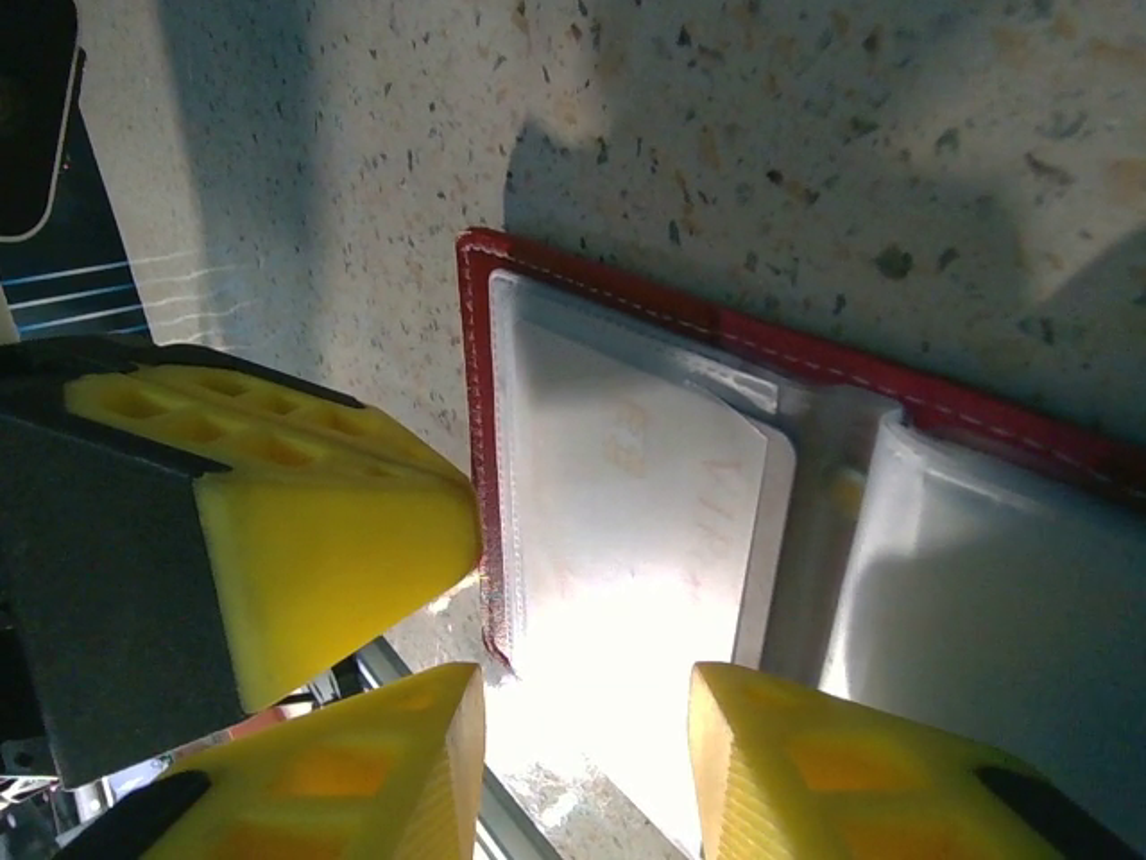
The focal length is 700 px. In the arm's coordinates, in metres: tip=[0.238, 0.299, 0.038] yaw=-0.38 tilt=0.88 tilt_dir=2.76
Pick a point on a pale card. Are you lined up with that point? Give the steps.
Pale card: pixel (627, 518)
Going straight down, the gripper lands at: (689, 630)
Error right in the picture: about -0.013 m
Error up in the picture: about 0.013 m
Picture right, in the arm's axes = (cos(yaw), sin(yaw)) = (cos(-0.38), sin(-0.38)) = (0.929, -0.371)
Picture up, in the arm's axes = (-sin(yaw), cos(yaw)) = (0.371, 0.929)
Move = error right * picture right + error up * picture up = -0.013 * (0.929, -0.371) + 0.013 * (0.371, 0.929) = (-0.007, 0.017) m
Goal = tip + move = (0.238, 0.299) + (-0.007, 0.017) = (0.231, 0.316) m
Length of the move = sqrt((-0.007)^2 + 0.017^2) = 0.018 m
Lined up (within 0.02 m)? 0.018 < 0.02, so yes
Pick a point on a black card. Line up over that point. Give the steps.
Black card: pixel (27, 106)
Going straight down, the gripper lands at: (689, 630)
Error right in the picture: about -0.101 m
Error up in the picture: about 0.072 m
Picture right, in the arm's axes = (cos(yaw), sin(yaw)) = (cos(-0.38), sin(-0.38)) = (0.929, -0.371)
Picture up, in the arm's axes = (-sin(yaw), cos(yaw)) = (0.371, 0.929)
Move = error right * picture right + error up * picture up = -0.101 * (0.929, -0.371) + 0.072 * (0.371, 0.929) = (-0.067, 0.104) m
Goal = tip + move = (0.238, 0.299) + (-0.067, 0.104) = (0.171, 0.403) m
Length of the move = sqrt((-0.067)^2 + 0.104^2) = 0.124 m
Lined up already (within 0.02 m)? 0.124 >= 0.02, so no
